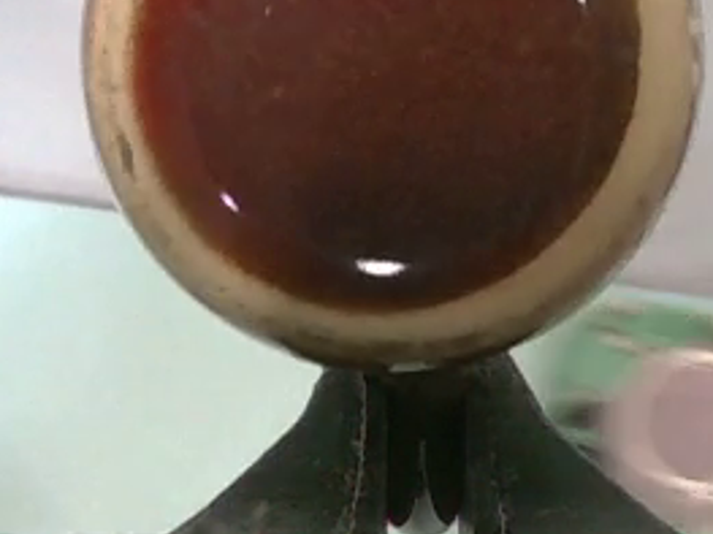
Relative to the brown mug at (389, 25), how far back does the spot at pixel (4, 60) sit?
Roughly 567 millimetres.
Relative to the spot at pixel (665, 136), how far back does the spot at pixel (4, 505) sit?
Roughly 547 millimetres.
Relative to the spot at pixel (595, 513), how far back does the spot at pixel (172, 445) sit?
Roughly 543 millimetres.
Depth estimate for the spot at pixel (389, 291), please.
That's 87 millimetres.
